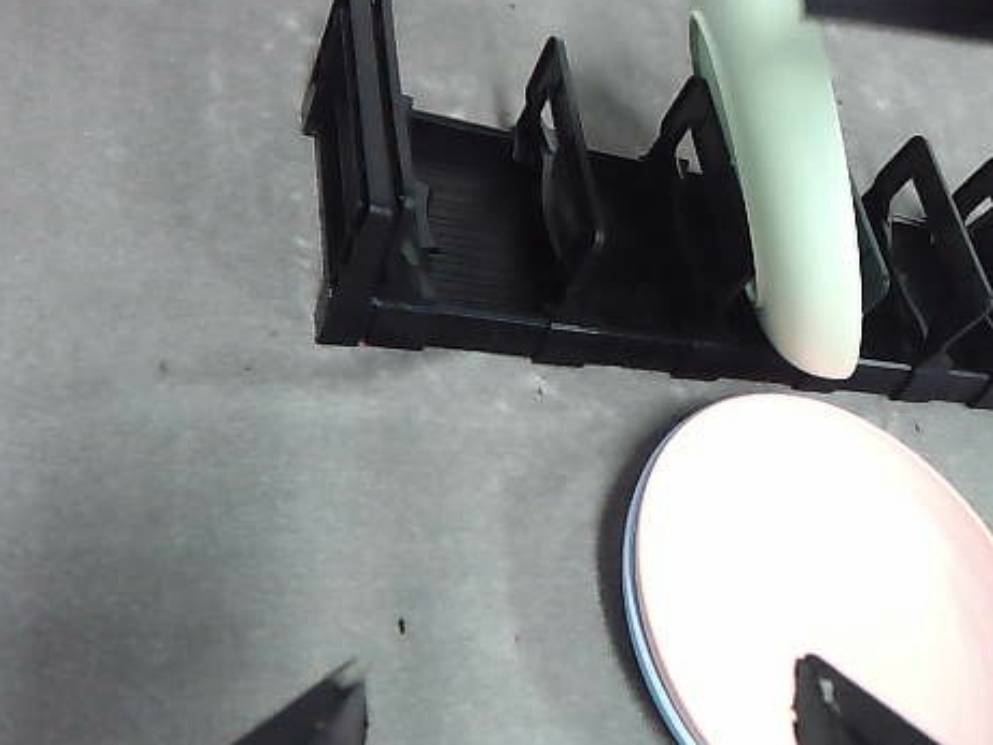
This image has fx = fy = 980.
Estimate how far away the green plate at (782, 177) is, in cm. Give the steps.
Real size ≈ 4.0 cm
Edge pixels: (736, 166), (842, 139)
Apparent size = √((842 − 736)² + (166 − 139)²) = 109 px
Depth = focal length × real size / apparent size = 980 × 4.0 / 109 = 36.0 cm
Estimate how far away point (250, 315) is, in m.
0.366
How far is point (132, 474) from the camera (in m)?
0.320
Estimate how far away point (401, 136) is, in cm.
33.3
